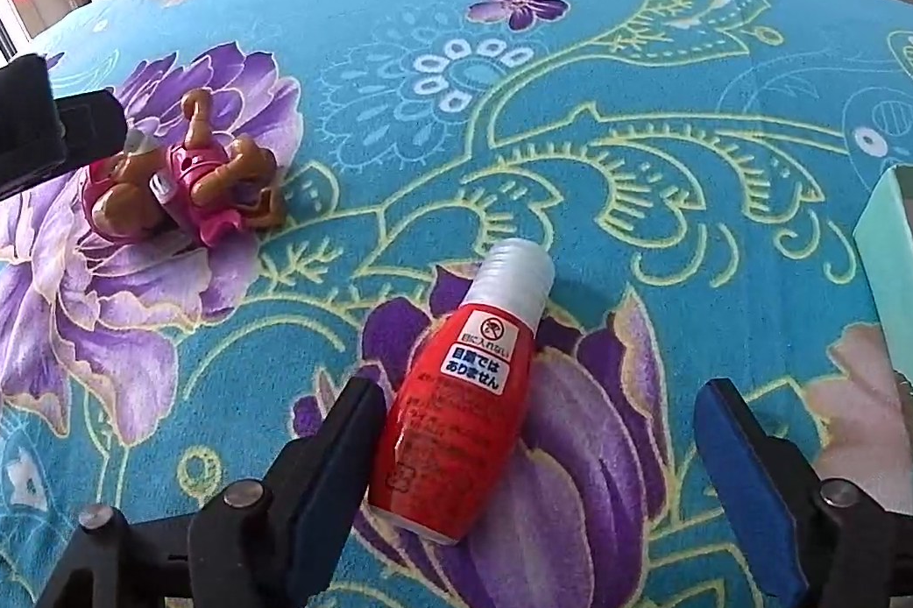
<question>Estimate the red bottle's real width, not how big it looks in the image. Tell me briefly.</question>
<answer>My estimate is 2.7 cm.</answer>
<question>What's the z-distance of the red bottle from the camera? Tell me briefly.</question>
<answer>10.5 cm or so.</answer>
